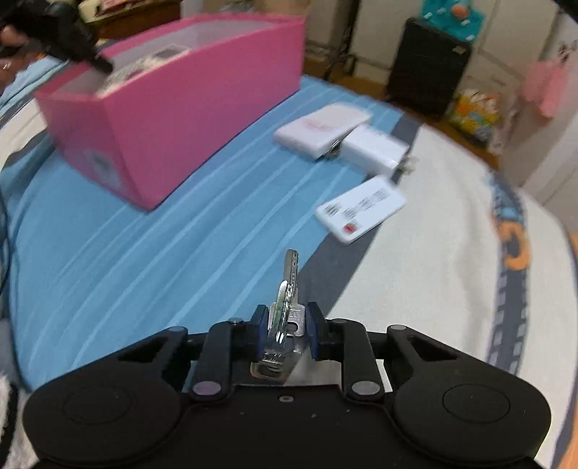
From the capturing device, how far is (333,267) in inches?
7.72

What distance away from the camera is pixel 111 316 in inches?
6.52

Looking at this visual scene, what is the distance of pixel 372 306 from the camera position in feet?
0.59

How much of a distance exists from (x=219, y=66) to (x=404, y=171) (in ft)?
0.70

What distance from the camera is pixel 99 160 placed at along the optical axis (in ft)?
0.58

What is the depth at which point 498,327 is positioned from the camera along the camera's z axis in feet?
0.54

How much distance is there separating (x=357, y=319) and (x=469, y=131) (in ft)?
5.41

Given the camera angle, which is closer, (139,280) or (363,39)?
(139,280)

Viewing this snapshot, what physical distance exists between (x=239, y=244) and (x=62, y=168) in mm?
274

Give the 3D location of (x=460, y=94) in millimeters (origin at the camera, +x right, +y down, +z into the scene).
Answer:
(999, -901, 1104)

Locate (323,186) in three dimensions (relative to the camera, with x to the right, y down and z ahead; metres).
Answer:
(0.035, -0.060, 0.242)

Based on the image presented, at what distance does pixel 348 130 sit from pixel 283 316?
0.23 metres

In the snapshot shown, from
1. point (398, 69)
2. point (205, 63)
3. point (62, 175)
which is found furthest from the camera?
point (398, 69)

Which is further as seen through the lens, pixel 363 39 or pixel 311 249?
pixel 363 39

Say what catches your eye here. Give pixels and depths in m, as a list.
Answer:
- white card (361, 209): 0.223 m
- pink box (188, 122): 0.188 m

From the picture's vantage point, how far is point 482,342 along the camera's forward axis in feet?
0.52

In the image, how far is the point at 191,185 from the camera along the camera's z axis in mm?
232

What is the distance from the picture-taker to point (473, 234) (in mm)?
222
